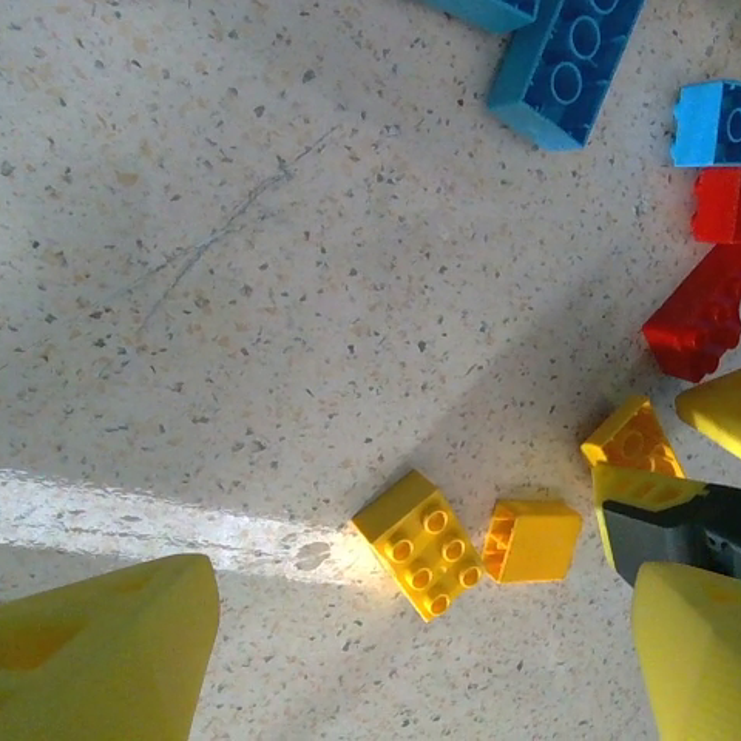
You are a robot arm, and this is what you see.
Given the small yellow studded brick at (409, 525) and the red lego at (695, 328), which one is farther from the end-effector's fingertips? red lego
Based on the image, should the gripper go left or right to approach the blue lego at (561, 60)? right
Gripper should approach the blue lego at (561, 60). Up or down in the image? up
